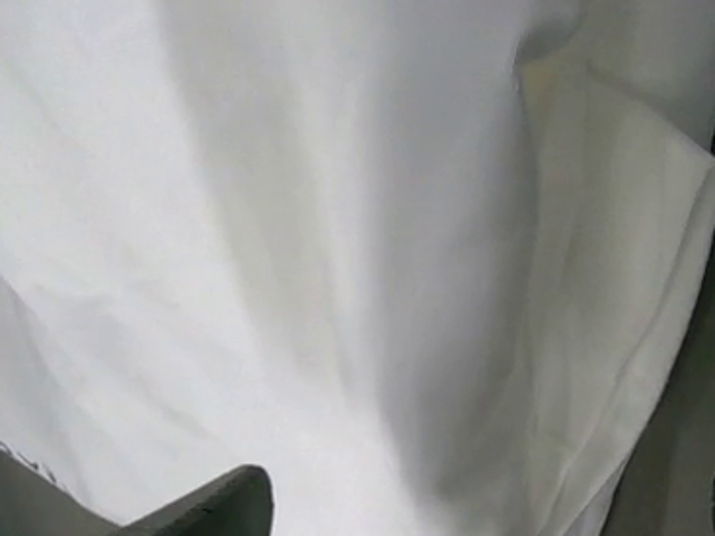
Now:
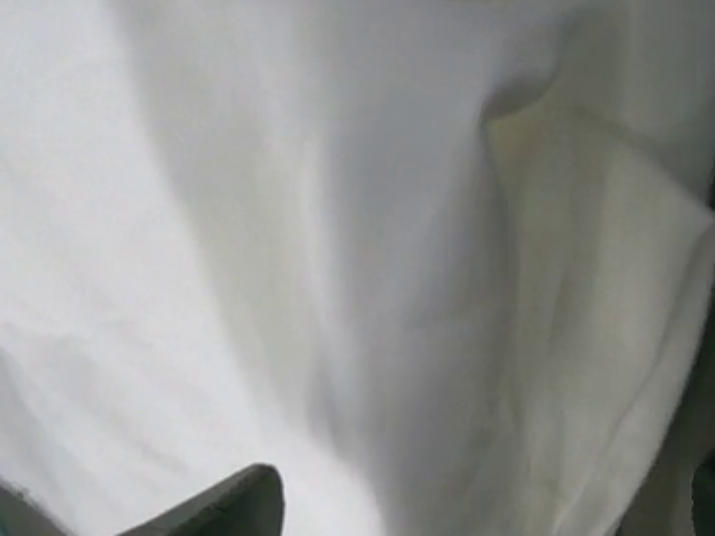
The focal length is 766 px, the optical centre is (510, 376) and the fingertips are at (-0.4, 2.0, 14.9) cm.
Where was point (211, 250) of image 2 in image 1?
[239, 207]
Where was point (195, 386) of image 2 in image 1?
[216, 345]
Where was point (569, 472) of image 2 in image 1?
[575, 421]
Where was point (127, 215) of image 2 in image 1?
[158, 176]
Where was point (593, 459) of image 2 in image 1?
[599, 404]
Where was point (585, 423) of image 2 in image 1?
[592, 372]
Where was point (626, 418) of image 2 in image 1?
[631, 361]
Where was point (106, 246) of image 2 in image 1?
[135, 208]
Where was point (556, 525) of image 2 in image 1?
[561, 474]
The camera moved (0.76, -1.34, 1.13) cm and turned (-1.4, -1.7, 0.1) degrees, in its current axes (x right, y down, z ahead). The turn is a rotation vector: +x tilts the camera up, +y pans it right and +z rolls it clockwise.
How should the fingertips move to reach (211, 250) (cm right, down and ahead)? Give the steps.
Same point in image 1: (239, 207)
Lens distortion: small
Without the rotation = (239, 207) rotated by (1.4, 1.7, -0.1) degrees = (263, 190)
Shift in y = 190 - 250 = -60 px
Pixels from centre = 190 - 376 = -186 px
Depth = (focal length * move down - pixels from centre * move ahead) / shift = (766 * (-1.34) - (-186) * 1.13) / (-60) = (-1026.44 - (-210.18)) / (-60) = -816.26 / (-60) = 13.6 cm
Right of the camera = (x - centre x) * depth / focal length = (211 - 510) * 13.6 / 766 = -5.3 cm
Down from the camera = (y - centre y) * depth / focal length = (250 - 376) * 13.6 / 766 = -2.2 cm
Offset = (right, down, depth) - fingertips = (-5.3, -2.2, 13.6) - (-0.4, 2.0, 14.9) = (-4.9, -4.2, -1.3) cm
Would closing now pinch that exact spot? no
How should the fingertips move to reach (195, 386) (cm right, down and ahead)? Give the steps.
Same point in image 1: (216, 345)
Lens distortion: small
Without the rotation = (216, 345) rotated by (1.4, 1.7, -0.1) degrees = (241, 327)
Shift in y = 327 - 386 = -59 px
Pixels from centre = 327 - 376 = -49 px
Depth = (focal length * move down - pixels from centre * move ahead) / shift = (766 * (-1.34) - (-49) * 1.13) / (-59) = (-1026.44 - (-55.37)) / (-59) = -971.07 / (-59) = 16.5 cm
Right of the camera = (x - centre x) * depth / focal length = (195 - 510) * 16.5 / 766 = -6.8 cm
Down from the camera = (y - centre y) * depth / focal length = (386 - 376) * 16.5 / 766 = 0.2 cm
Offset = (right, down, depth) - fingertips = (-6.8, 0.2, 16.5) - (-0.4, 2.0, 14.9) = (-6.4, -1.8, 1.6) cm
Would closing now pinch that exact spot? no
